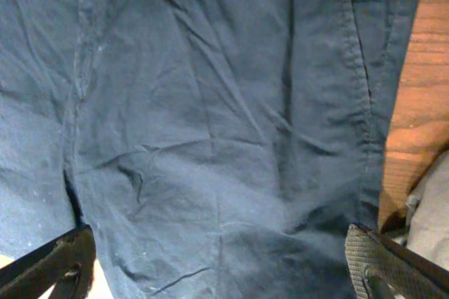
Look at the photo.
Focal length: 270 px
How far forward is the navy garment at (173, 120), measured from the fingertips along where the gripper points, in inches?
6.4 inches.
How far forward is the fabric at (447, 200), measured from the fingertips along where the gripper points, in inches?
3.3 inches.
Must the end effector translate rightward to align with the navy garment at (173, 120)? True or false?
False.
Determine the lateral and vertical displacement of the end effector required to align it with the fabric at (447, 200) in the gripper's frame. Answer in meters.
0.160 meters to the right; 0.040 meters down.
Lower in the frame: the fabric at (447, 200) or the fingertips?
The fingertips.
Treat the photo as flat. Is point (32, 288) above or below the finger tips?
Below.
